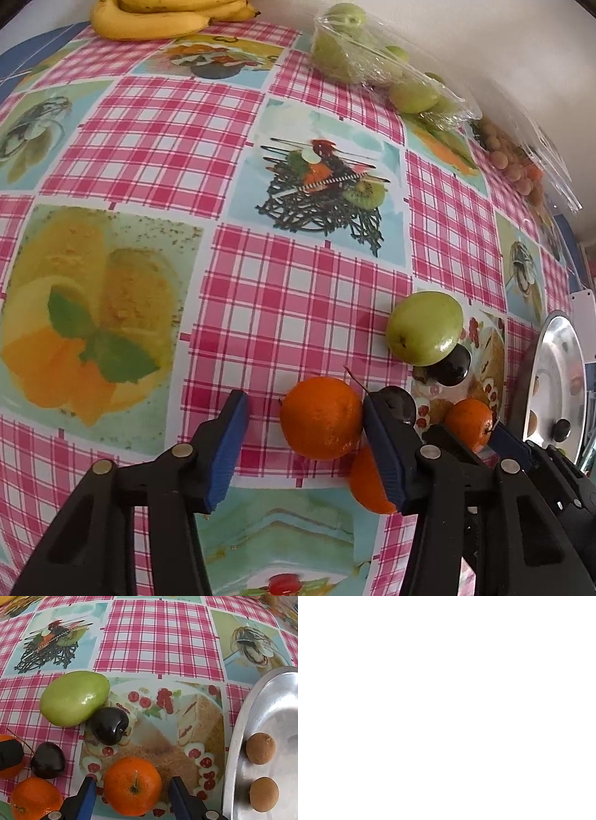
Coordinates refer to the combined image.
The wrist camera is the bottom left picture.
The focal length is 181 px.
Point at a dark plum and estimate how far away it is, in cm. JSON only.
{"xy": [109, 725], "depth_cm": 12.2}
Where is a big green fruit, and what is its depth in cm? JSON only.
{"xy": [74, 698], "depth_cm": 11.8}
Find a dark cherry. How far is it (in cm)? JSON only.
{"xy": [48, 760], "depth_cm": 11.9}
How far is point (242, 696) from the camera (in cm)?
14.4
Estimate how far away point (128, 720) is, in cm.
13.2
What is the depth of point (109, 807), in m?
0.12
